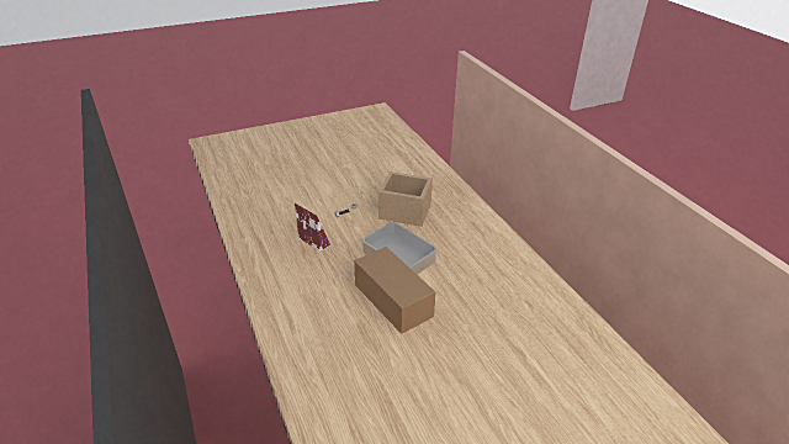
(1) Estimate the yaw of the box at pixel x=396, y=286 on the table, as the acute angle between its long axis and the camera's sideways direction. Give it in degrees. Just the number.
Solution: 55
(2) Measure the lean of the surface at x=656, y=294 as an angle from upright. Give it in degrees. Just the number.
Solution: 0
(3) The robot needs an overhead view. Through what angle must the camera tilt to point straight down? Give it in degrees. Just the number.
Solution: 53
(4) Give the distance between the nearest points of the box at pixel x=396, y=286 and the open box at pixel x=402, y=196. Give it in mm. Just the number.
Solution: 159
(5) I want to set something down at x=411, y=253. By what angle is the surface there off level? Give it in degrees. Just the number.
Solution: 0
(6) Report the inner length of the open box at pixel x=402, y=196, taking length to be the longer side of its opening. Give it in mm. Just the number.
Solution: 81
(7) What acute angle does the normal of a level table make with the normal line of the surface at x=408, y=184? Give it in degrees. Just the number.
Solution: 90
